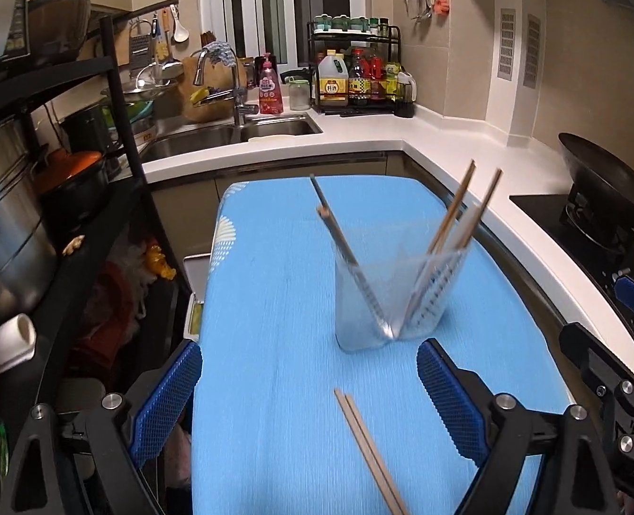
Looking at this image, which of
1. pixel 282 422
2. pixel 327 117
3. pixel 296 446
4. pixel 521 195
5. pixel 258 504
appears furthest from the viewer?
pixel 327 117

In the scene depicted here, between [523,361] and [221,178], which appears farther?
[221,178]

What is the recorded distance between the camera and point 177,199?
82.4cm

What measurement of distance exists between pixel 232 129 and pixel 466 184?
3.518 feet

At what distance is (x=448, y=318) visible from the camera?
0.391 metres

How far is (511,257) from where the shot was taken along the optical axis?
1.588ft

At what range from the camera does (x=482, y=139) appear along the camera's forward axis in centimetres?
90.7

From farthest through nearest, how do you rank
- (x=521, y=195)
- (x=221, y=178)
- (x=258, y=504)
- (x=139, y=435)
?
(x=221, y=178), (x=521, y=195), (x=258, y=504), (x=139, y=435)

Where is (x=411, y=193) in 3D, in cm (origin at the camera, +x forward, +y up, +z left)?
(64.9, 15.1, -22.2)

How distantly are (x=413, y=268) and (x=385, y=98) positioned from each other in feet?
3.737

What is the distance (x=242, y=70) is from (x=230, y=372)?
3.862 ft

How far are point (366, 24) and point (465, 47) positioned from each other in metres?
0.436

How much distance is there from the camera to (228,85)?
38.58 inches

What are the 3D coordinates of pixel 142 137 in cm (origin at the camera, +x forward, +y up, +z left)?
(99.1, 50.8, 72.8)

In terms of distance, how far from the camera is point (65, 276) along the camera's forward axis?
39.5 cm

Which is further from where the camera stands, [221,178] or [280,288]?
[221,178]

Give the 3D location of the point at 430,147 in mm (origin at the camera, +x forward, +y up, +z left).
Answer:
(794, 335, -344)

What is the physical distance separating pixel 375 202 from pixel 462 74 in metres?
0.706

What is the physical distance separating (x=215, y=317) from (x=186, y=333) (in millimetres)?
596

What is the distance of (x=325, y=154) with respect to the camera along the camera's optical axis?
833 millimetres

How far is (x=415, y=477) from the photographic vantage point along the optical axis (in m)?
0.230

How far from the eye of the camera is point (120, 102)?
55.7 centimetres

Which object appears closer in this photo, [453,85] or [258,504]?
[258,504]
